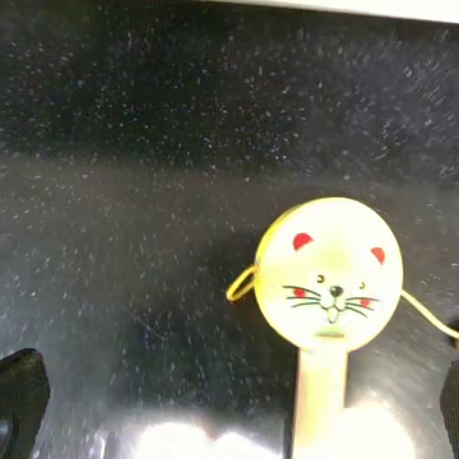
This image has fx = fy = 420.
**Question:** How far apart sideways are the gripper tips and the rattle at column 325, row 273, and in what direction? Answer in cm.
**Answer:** Right: 2.3 cm.

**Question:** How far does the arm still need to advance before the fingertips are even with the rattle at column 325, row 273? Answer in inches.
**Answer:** About 1.1 in.

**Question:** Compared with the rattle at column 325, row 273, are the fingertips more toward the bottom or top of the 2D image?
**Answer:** Bottom.

